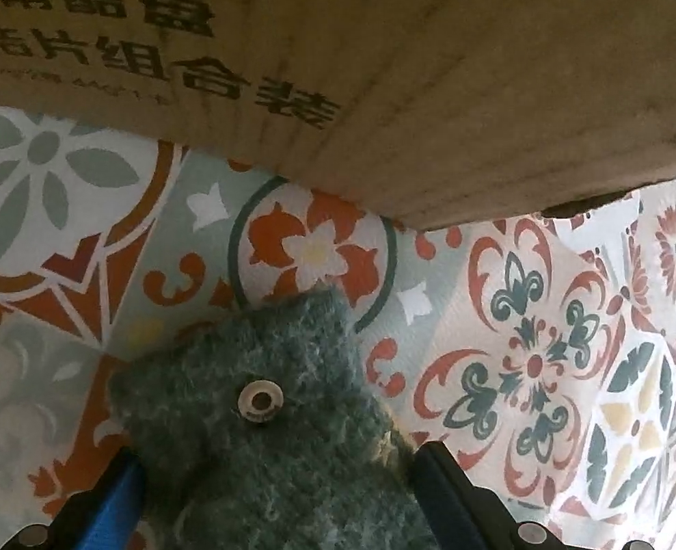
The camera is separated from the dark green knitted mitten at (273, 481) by 3 inches.
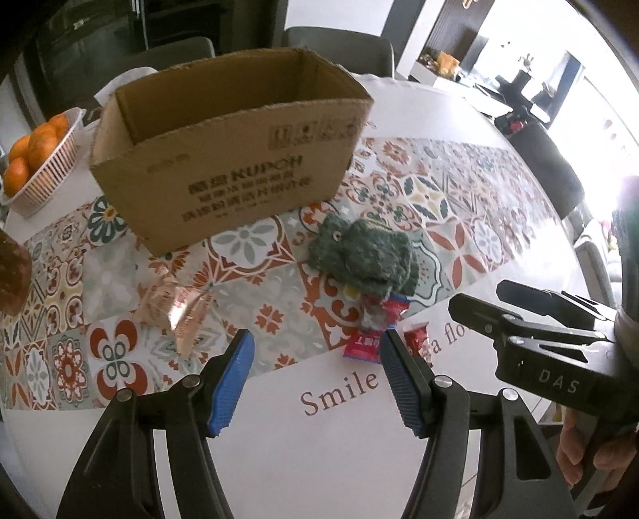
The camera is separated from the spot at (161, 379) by 8 inches.
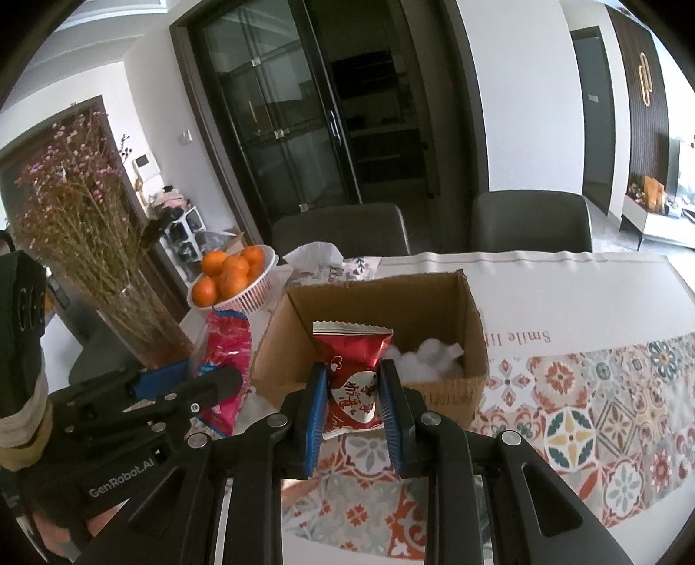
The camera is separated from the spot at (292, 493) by 10 inches.
